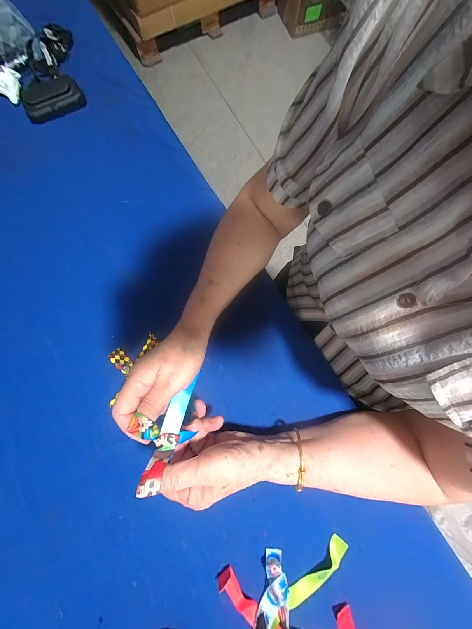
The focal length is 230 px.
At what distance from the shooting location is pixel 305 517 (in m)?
0.311

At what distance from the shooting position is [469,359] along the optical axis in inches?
5.96

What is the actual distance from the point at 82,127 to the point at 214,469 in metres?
0.613

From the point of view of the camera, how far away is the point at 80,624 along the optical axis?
11.11 inches

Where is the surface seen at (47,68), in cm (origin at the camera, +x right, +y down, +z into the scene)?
(-36.8, -48.0, 44.1)

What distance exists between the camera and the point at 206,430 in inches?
10.71

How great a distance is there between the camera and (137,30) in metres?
1.386

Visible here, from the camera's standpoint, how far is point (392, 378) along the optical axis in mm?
195

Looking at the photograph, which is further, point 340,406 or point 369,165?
point 340,406

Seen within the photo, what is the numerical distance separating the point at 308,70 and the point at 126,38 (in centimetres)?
123.8

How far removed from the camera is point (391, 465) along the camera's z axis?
0.841ft

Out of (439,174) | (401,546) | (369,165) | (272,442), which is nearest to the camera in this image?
(439,174)

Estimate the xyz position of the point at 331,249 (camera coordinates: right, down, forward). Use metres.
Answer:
(0.090, -0.061, 0.212)

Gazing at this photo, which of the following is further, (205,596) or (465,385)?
(205,596)

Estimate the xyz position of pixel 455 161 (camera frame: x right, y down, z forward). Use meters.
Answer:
(0.137, -0.095, 0.141)

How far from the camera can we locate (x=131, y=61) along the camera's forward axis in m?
1.493

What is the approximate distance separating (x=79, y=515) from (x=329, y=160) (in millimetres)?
533

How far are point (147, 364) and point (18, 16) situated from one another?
0.734 metres

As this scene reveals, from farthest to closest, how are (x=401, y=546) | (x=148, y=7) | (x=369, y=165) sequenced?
(x=148, y=7) → (x=401, y=546) → (x=369, y=165)

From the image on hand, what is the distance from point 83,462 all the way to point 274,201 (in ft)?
1.499

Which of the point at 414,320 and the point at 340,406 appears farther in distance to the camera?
the point at 340,406

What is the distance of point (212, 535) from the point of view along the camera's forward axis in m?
0.302

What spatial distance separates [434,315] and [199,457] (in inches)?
9.82
